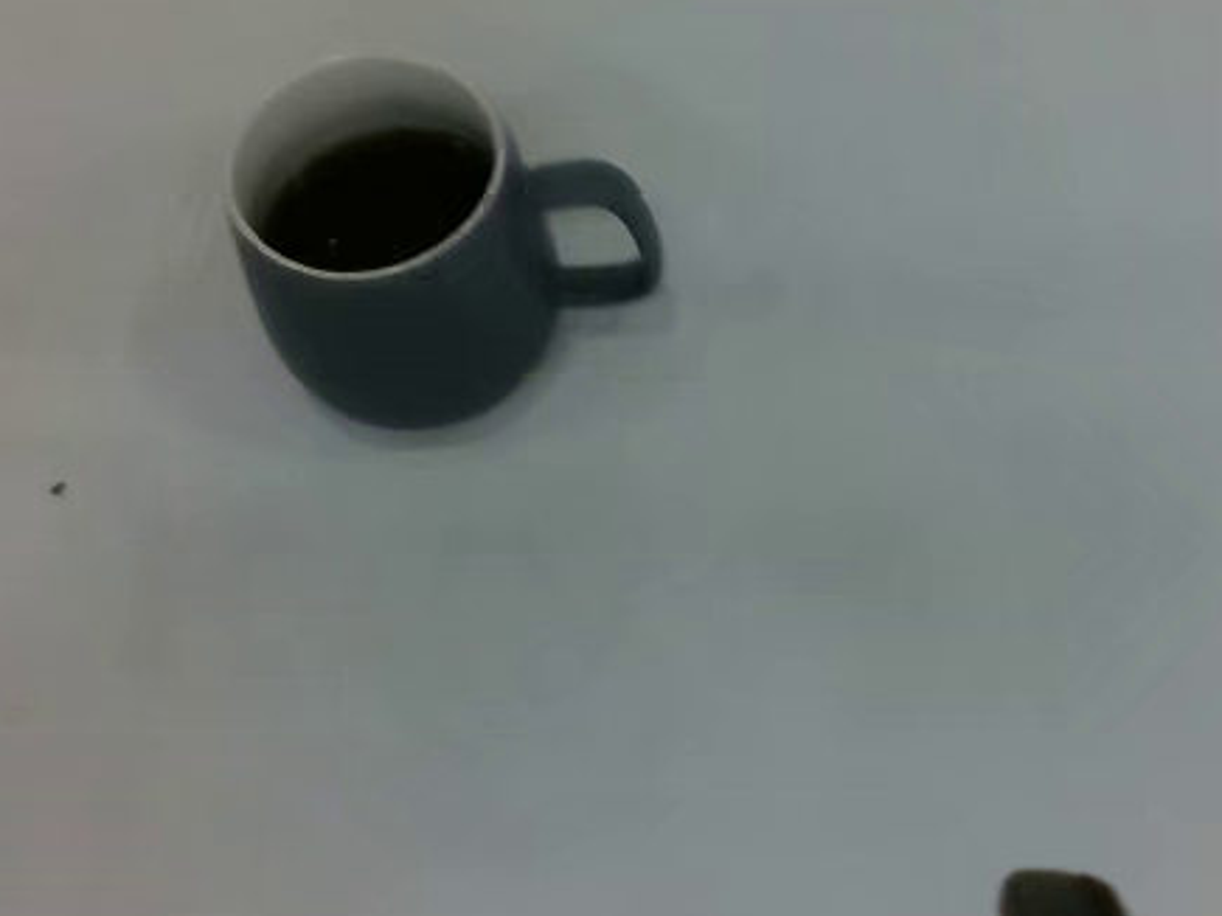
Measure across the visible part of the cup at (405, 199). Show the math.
Real size ≈ 11.7 cm
Endpoints: (311, 70), (530, 369)
Apparent size = √((530 - 311)² + (369 - 70)²) = 371 px
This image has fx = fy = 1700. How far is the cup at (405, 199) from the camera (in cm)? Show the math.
Depth = focal length · real size / apparent size = 1700 · 11.7 / 371 = 53.6 cm
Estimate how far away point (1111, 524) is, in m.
0.516
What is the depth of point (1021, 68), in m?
0.586
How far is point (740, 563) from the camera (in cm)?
51.4
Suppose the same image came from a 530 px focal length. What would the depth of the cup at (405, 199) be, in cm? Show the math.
Depth = focal length · real size / apparent size = 530 · 11.7 / 371 = 16.7 cm
